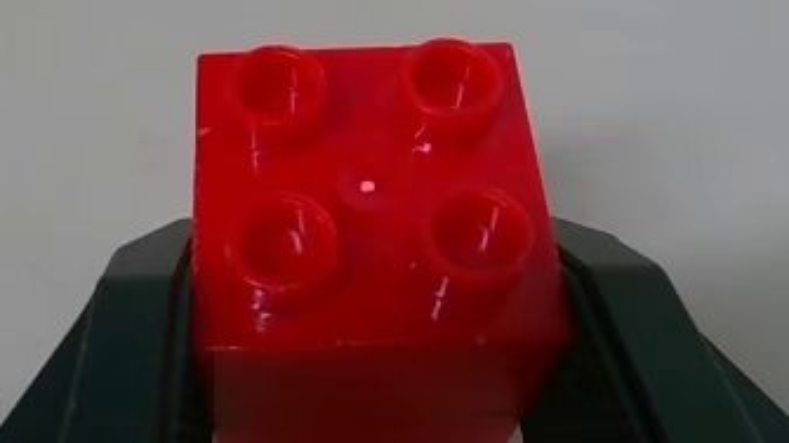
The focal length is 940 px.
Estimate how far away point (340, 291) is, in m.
0.07
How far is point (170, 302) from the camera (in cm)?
7.5
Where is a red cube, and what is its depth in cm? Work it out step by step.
Pixel: (378, 291)
Opposite edges: (194, 264), (554, 249)
Size in the image = sqrt((554 - 194)^2 + (264 - 249)^2) = 360 px
True size ≈ 3.0 cm
Depth = focal length * true size / size in the image = 940 * 3.0 / 360 = 7.8 cm
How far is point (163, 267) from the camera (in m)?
0.08
